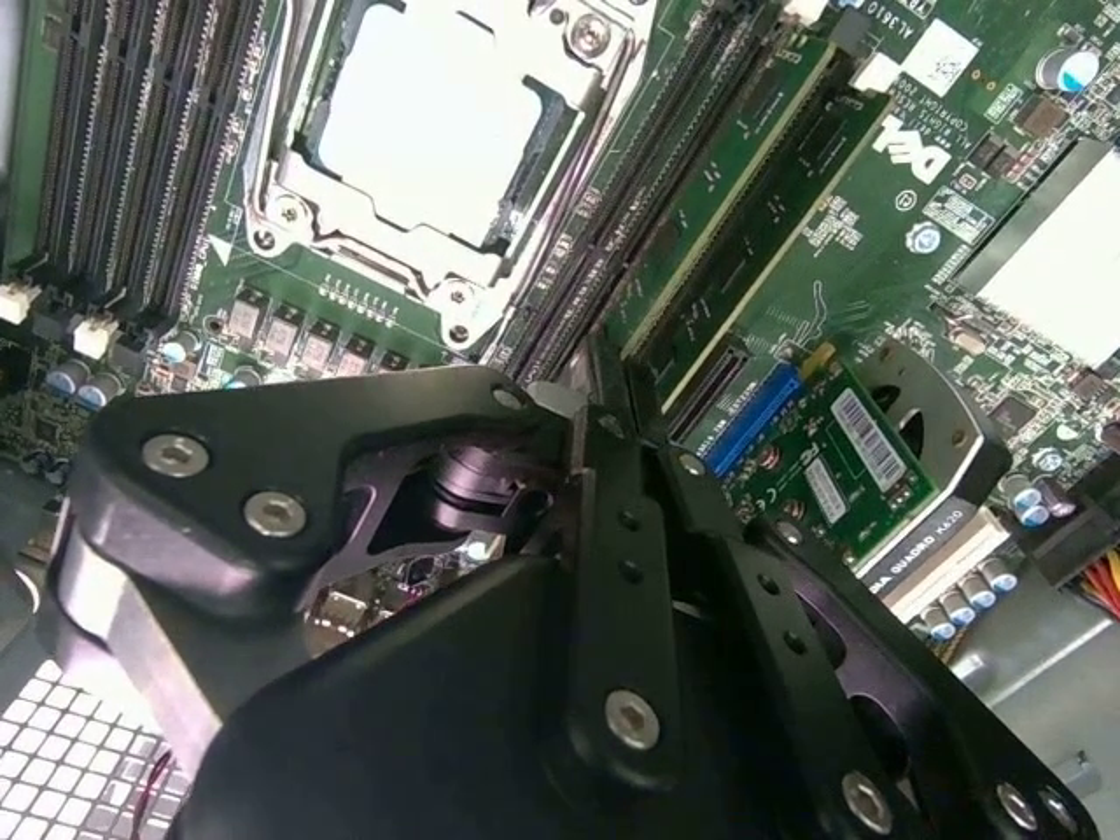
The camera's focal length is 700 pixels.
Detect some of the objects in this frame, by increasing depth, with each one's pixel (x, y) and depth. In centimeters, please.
1. cylindrical capacitor: [1064, 69]; 14.8 cm
2. black RAM slot: [238, 25]; 15.4 cm
3. black RAM slot: [132, 48]; 15.6 cm
4. black RAM slot: [175, 69]; 15.8 cm
5. green motherboard: [203, 193]; 17.3 cm
6. black RAM slot: [720, 370]; 19.0 cm
7. cylindrical capacitor: [179, 347]; 19.0 cm
8. blue slot connector: [783, 384]; 19.2 cm
9. cylindrical capacitor: [69, 377]; 19.6 cm
10. cylindrical capacitor: [102, 387]; 20.0 cm
11. cylindrical capacitor: [244, 377]; 20.2 cm
12. cylindrical capacitor: [1108, 434]; 20.5 cm
13. cylindrical capacitor: [1054, 497]; 20.9 cm
14. cylindrical capacitor: [35, 462]; 22.3 cm
15. cylindrical capacitor: [58, 473]; 22.4 cm
16. cylindrical capacitor: [996, 574]; 22.9 cm
17. cylindrical capacitor: [977, 592]; 23.2 cm
18. cylindrical capacitor: [959, 611]; 23.6 cm
19. cylindrical capacitor: [940, 627]; 24.1 cm

